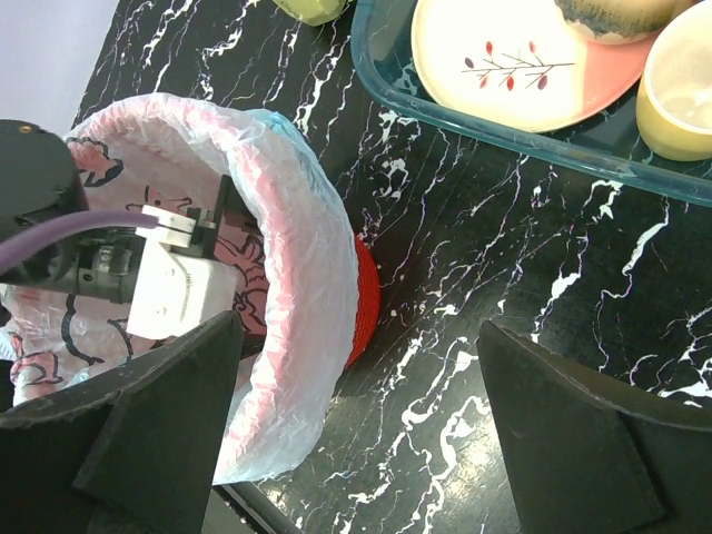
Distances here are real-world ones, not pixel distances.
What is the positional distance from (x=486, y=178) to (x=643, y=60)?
0.145 m

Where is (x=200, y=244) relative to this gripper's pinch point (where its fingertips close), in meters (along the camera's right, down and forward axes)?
(-0.080, -0.034, 0.075)

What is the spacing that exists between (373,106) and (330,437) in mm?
348

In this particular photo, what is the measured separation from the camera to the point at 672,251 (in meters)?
0.336

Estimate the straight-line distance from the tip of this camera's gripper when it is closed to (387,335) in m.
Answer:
0.288

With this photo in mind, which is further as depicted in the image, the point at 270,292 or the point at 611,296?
the point at 611,296

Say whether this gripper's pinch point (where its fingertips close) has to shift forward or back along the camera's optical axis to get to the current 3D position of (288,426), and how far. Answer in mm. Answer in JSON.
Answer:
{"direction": "forward", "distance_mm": 93}

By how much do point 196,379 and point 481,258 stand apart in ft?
1.075

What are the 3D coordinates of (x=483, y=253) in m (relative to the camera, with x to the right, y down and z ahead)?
(0.112, -0.017, 0.398)

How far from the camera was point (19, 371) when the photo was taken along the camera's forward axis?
0.299 m

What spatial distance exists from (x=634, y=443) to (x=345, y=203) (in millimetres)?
412

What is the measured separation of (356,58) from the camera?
1.210 feet

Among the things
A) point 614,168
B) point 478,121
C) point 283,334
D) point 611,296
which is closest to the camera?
point 283,334

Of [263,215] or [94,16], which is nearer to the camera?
[263,215]

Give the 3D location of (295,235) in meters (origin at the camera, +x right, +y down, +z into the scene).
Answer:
(-0.035, -0.020, 0.234)

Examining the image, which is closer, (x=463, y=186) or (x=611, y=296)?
(x=611, y=296)

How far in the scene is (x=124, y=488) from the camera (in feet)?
0.257

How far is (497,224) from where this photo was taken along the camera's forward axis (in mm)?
394

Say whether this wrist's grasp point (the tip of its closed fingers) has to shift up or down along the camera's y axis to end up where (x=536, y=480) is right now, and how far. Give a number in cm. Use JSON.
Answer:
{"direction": "down", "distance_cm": 2.9}

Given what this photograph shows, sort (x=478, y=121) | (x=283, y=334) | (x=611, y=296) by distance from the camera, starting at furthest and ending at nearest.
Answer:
(x=611, y=296), (x=478, y=121), (x=283, y=334)

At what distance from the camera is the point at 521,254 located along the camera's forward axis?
0.384 meters

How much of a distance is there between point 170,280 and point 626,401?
20.2 centimetres

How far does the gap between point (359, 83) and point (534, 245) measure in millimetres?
246

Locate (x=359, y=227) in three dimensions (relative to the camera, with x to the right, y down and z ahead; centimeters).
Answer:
(-0.1, -4.6, 45.4)

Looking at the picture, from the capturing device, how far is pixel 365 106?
1.496 ft

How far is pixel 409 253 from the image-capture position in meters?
0.428

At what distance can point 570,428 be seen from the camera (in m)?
0.084
